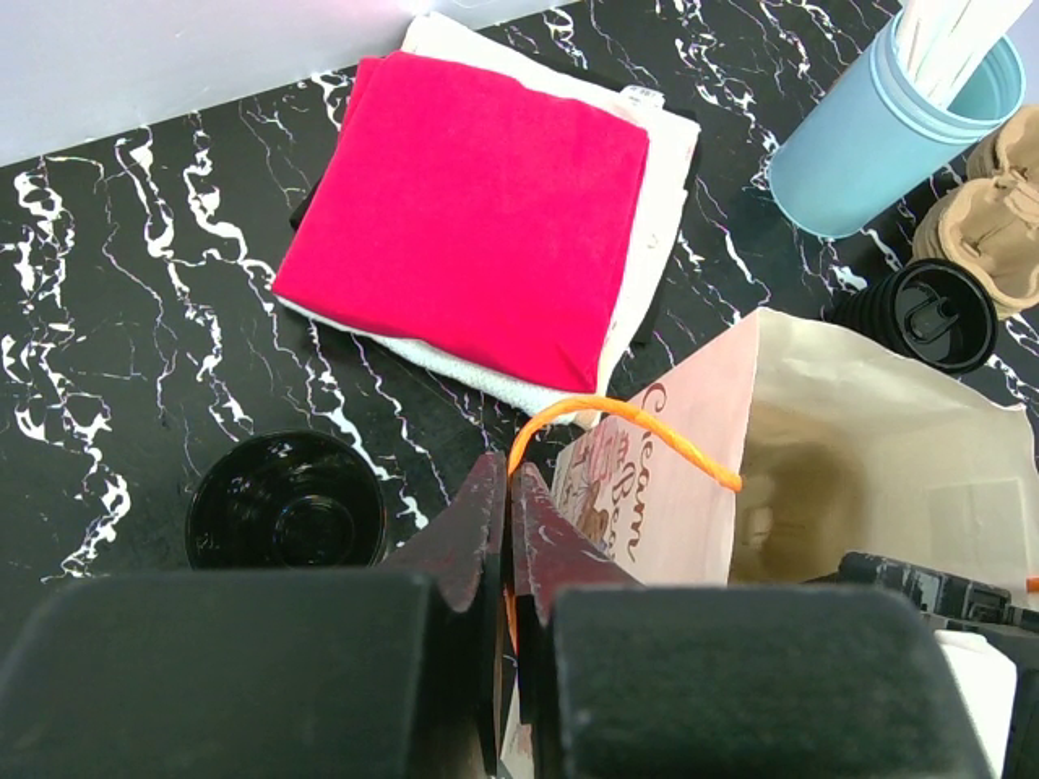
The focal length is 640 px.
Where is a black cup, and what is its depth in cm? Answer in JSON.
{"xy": [929, 312], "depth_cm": 47.5}
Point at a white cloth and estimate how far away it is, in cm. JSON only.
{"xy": [434, 36], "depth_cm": 50.1}
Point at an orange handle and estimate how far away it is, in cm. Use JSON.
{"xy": [719, 471], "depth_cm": 20.8}
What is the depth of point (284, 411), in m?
0.45
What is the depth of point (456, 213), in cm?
44.2
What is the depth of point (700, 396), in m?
0.24
